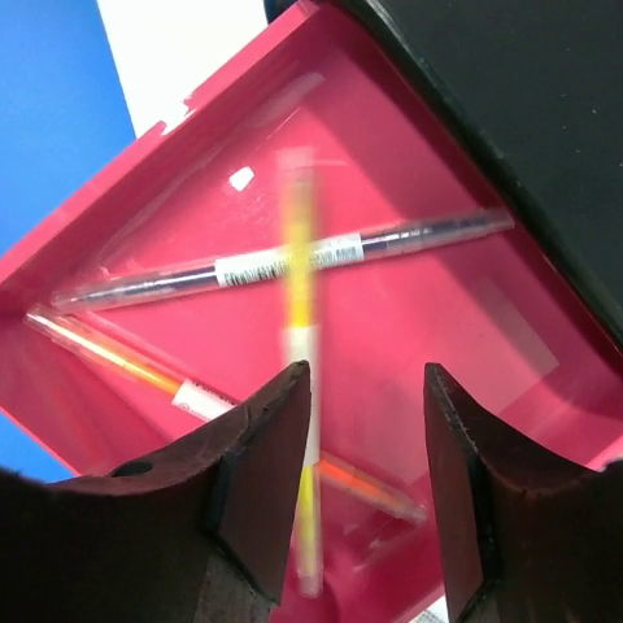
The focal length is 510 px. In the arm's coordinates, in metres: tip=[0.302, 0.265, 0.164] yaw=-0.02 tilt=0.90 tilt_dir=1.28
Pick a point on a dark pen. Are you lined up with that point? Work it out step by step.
Dark pen: at (386, 238)
Where the gripper would land if lowered straight down: (338, 357)
Gap right in the picture ≈ 0.013 m
Gap up in the picture ≈ 0.042 m
Picture right, in the arm's axes = (cos(yaw), sin(yaw)) = (cos(-0.02), sin(-0.02)) = (1.000, -0.020)
Picture up, in the arm's axes = (-sin(yaw), cos(yaw)) = (0.020, 1.000)
Move = gap right × picture right + gap up × picture up = 0.013 × (1.000, -0.020) + 0.042 × (0.020, 1.000) = (0.014, 0.042) m
Goal = tip + move = (0.302, 0.265) + (0.014, 0.042) = (0.316, 0.307) m
Length of the move = √(0.014² + 0.042²) = 0.044 m
Lined up (within 0.02 m)? 0.044 ≥ 0.02, so no
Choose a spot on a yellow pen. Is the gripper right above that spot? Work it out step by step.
Yellow pen: at (296, 260)
Where the gripper would land if lowered straight down: (338, 357)
Gap right in the picture ≈ -0.017 m
Gap up in the picture ≈ 0.034 m
Picture right, in the arm's axes = (cos(yaw), sin(yaw)) = (cos(-0.02), sin(-0.02)) = (1.000, -0.020)
Picture up, in the arm's axes = (-sin(yaw), cos(yaw)) = (0.020, 1.000)
Move = gap right × picture right + gap up × picture up = -0.017 × (1.000, -0.020) + 0.034 × (0.020, 1.000) = (-0.016, 0.034) m
Goal = tip + move = (0.302, 0.265) + (-0.016, 0.034) = (0.286, 0.299) m
Length of the move = √((-0.016)² + 0.034²) = 0.038 m
Lined up (within 0.02 m)? 0.038 ≥ 0.02, so no
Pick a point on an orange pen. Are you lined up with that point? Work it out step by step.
Orange pen: at (125, 365)
Where the gripper would land if lowered straight down: (338, 357)
Gap right in the picture ≈ -0.071 m
Gap up in the picture ≈ 0.000 m
Picture right, in the arm's axes = (cos(yaw), sin(yaw)) = (cos(-0.02), sin(-0.02)) = (1.000, -0.020)
Picture up, in the arm's axes = (-sin(yaw), cos(yaw)) = (0.020, 1.000)
Move = gap right × picture right + gap up × picture up = -0.071 × (1.000, -0.020) + 0.000 × (0.020, 1.000) = (-0.071, 0.001) m
Goal = tip + move = (0.302, 0.265) + (-0.071, 0.001) = (0.231, 0.266) m
Length of the move = √((-0.071)² + 0.001²) = 0.071 m
Lined up (within 0.02 m)? 0.071 ≥ 0.02, so no
